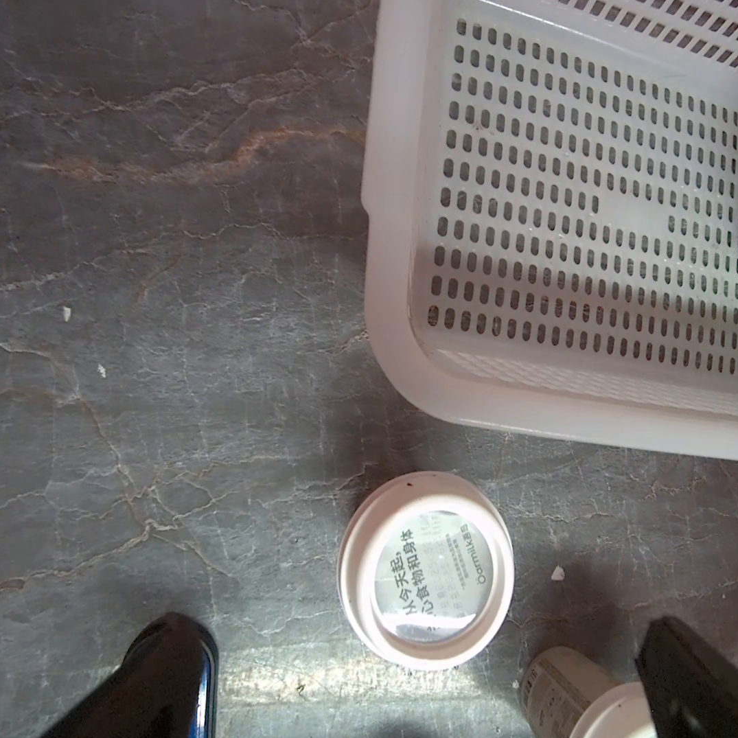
If you stood in front of the camera looking at it, would the basket seen at (571, 313) be on your right?
No

If someone accidentally deleted half the image and the part of the basket seen at (571, 313) survived, which half went, right or left?
Left

